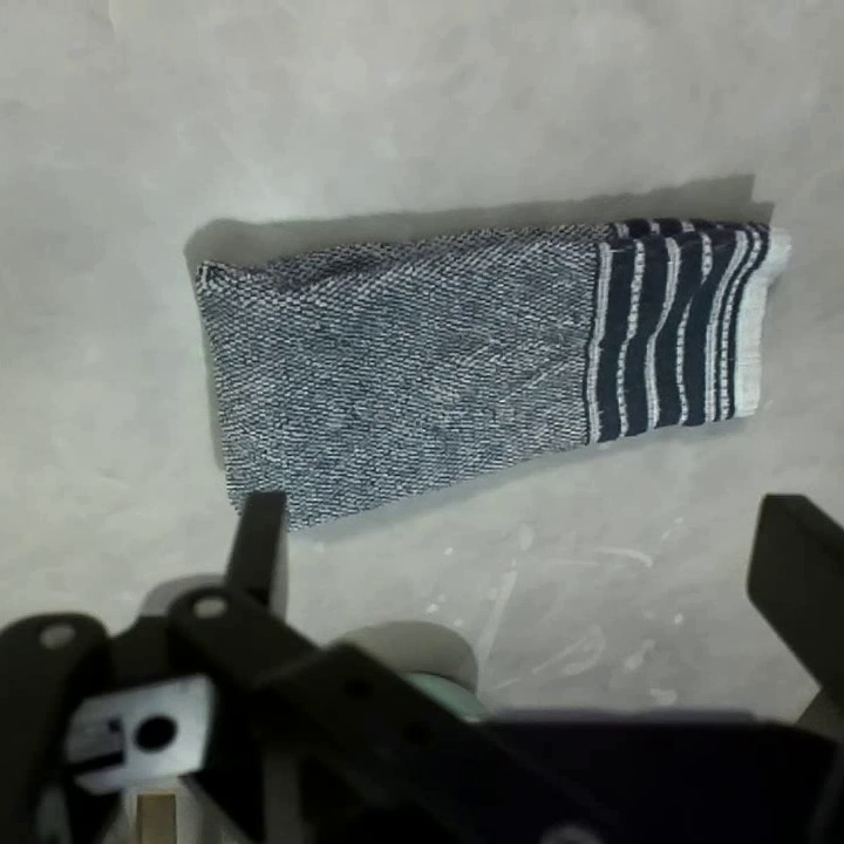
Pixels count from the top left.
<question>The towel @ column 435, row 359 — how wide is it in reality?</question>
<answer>14.0 cm.</answer>
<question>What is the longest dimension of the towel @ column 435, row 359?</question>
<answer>32.5 cm.</answer>
